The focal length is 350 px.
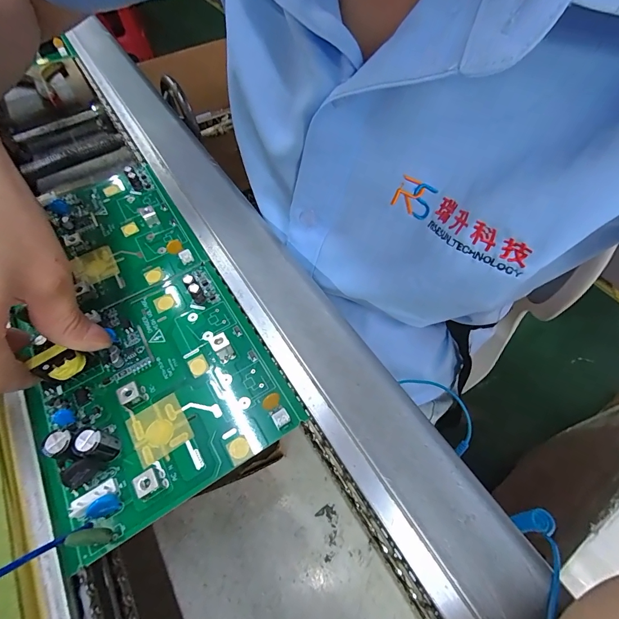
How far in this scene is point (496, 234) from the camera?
0.493 ft

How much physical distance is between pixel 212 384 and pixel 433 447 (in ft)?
0.394

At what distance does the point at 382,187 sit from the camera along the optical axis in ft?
0.649

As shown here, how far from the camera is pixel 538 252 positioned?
14.0 centimetres

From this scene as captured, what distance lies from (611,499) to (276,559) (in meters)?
0.373

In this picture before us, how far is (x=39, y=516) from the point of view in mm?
163

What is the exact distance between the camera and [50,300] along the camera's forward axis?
162 mm

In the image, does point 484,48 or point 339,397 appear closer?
point 484,48

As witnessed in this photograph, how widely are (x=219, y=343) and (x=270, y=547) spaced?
0.151 metres

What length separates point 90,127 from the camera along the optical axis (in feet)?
1.727

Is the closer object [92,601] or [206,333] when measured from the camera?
[92,601]

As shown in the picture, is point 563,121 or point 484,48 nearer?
point 484,48

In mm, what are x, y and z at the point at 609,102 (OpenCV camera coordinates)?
(105, -72, 123)

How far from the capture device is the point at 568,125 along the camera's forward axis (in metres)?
0.133

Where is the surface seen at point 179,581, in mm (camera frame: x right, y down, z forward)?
(-86, 179, 235)

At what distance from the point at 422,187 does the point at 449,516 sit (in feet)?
0.515

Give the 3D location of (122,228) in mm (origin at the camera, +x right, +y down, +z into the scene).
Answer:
(-141, -61, 268)

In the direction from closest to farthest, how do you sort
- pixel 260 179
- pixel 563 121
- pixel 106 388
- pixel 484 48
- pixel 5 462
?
pixel 484 48 < pixel 563 121 < pixel 5 462 < pixel 106 388 < pixel 260 179

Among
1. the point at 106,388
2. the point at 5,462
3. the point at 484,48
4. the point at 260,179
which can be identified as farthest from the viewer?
the point at 260,179

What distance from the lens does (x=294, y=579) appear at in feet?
0.768

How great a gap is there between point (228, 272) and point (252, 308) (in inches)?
1.37

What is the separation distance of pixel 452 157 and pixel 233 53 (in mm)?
138

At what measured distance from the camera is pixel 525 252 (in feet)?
0.472
